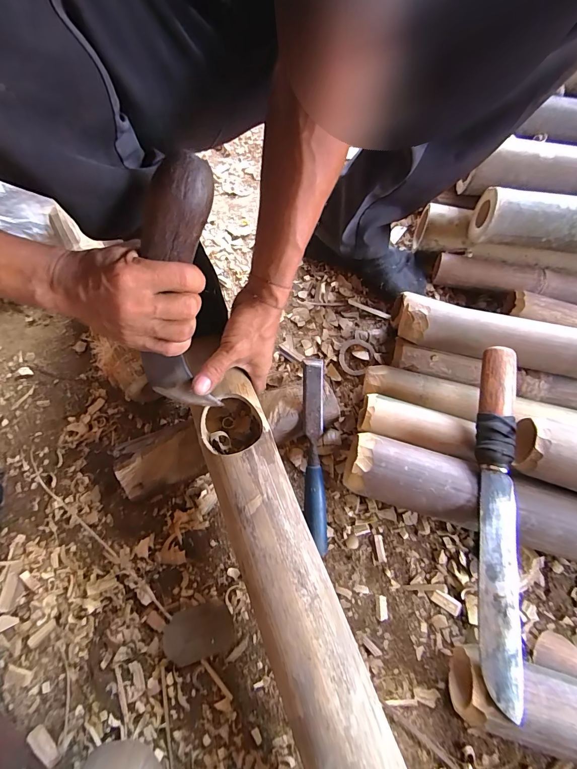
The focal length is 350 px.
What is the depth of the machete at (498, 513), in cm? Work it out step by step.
Opposite edges: (496, 347), (501, 712)
Actual size ≈ 37.0 cm
Size in pixels = sqrt((501 - 496)^2 + (712 - 347)^2) = 365 px
Depth = focal length * actual size / size in pixels = 350 * 37.0 / 365 = 35.5 cm
